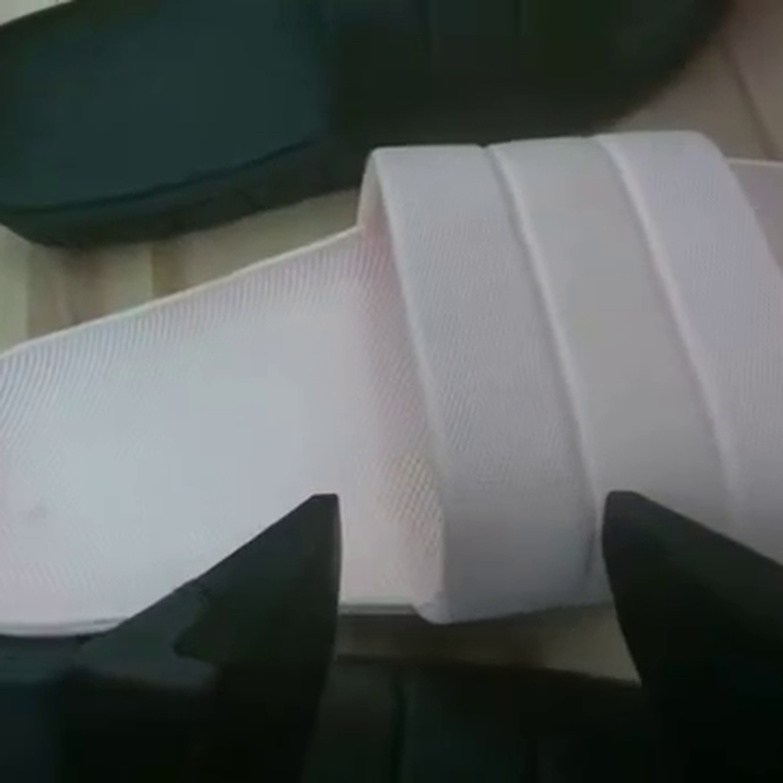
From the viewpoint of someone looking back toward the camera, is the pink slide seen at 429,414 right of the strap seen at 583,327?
yes
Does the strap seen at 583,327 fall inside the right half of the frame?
yes
